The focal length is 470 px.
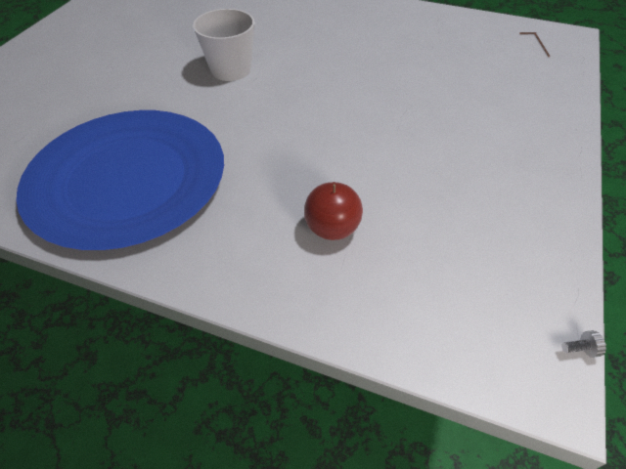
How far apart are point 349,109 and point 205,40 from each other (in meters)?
0.229

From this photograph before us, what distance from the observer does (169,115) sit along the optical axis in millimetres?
648

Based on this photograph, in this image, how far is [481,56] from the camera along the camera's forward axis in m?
0.769

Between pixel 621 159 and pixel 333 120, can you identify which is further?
pixel 621 159

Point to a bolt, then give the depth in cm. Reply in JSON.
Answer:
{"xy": [587, 344], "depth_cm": 42.8}

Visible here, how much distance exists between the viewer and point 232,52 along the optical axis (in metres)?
0.681

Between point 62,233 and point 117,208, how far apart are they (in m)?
0.066

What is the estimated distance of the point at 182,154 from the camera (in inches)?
24.02

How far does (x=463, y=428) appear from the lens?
1000mm

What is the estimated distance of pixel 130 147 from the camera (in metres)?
0.622

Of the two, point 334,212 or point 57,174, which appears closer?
point 334,212

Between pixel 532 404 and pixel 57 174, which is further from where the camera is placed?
pixel 57 174

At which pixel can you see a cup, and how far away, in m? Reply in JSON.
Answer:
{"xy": [226, 51], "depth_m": 0.677}

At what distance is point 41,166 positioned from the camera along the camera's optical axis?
586 millimetres

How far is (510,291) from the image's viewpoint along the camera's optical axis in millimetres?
483

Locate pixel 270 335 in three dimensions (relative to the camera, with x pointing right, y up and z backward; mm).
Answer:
(-41, -98, -452)

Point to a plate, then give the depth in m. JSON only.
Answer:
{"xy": [120, 180], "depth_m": 0.583}

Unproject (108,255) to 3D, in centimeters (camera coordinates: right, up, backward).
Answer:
(-22.6, -2.3, -51.4)

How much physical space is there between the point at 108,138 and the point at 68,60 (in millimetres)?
244

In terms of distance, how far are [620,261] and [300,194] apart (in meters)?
1.115
